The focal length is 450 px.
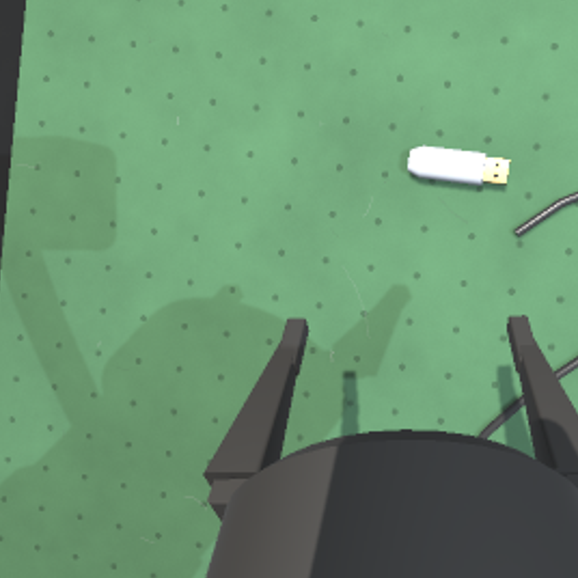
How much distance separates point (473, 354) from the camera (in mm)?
218

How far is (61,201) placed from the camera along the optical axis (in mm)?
298

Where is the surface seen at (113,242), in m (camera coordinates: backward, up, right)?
(-0.289, 0.028, -0.088)

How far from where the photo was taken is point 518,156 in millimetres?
199

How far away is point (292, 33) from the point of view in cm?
23.7

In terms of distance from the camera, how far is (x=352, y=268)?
9.36 inches

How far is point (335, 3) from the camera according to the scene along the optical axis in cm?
22.6

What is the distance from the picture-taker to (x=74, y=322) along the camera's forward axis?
304mm

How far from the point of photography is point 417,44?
0.212 m

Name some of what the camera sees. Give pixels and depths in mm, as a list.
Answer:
- USB stick (458, 167): 202 mm
